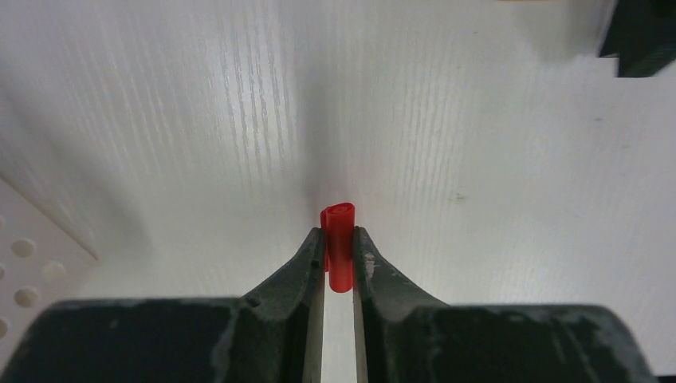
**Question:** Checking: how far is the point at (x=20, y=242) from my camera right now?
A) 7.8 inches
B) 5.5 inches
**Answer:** B)

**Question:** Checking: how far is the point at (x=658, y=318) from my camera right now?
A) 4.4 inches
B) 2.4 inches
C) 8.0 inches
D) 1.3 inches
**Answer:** C)

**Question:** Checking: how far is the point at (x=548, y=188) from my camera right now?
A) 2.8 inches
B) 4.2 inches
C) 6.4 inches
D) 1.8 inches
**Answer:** C)

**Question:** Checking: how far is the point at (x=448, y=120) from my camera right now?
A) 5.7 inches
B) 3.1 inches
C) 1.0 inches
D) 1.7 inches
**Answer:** A)

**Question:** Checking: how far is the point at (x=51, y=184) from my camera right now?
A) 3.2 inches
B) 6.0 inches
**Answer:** B)

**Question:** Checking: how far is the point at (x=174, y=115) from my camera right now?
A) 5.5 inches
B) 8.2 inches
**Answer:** A)

